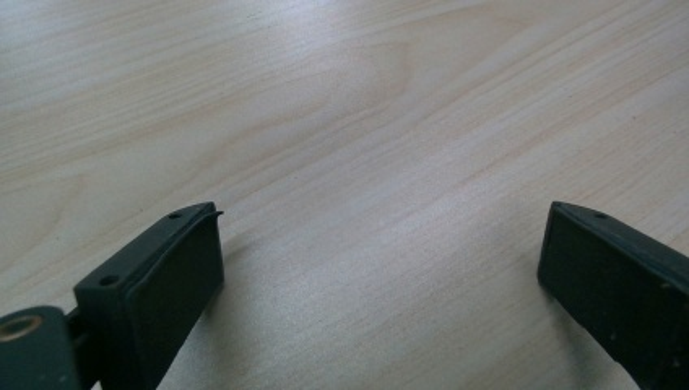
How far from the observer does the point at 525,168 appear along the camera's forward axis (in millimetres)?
118

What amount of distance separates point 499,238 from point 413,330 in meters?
0.039

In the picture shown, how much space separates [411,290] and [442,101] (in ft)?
0.234

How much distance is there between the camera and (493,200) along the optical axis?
0.112 m

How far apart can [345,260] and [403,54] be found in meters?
0.089

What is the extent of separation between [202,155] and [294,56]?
56 mm

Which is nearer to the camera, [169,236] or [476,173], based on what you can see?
[169,236]

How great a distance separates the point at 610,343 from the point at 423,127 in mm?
81

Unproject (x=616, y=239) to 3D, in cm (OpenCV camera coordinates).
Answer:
(5.3, 0.9, 6.8)

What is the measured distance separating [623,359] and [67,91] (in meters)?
0.187

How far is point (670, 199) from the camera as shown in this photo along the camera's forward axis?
112 millimetres

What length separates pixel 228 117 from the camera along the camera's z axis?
5.02 inches

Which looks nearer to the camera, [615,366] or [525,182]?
[615,366]

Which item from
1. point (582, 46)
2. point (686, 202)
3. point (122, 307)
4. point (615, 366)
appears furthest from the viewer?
point (582, 46)

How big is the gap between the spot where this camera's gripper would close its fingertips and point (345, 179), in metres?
0.016

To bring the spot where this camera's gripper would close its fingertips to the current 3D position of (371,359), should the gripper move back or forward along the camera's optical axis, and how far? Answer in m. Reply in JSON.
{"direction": "back", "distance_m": 0.022}

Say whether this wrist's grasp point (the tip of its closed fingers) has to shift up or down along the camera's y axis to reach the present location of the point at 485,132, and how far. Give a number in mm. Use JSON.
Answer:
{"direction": "up", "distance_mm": 30}

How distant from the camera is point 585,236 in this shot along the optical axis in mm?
74

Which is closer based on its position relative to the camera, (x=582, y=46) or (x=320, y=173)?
(x=320, y=173)

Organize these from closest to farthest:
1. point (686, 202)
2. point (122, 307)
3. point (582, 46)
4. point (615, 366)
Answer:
point (122, 307), point (615, 366), point (686, 202), point (582, 46)

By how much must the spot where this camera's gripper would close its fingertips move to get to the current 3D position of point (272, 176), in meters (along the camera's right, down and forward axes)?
(-0.034, -0.014, 0.003)

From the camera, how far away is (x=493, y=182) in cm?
11.5

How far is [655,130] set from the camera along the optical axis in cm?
12.5

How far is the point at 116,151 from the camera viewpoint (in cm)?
12.1

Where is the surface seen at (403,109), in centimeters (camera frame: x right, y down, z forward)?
(2.2, -3.1, 12.9)

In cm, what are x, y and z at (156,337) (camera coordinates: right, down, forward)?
(-3.4, 2.5, 6.2)

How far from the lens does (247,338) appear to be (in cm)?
9.4
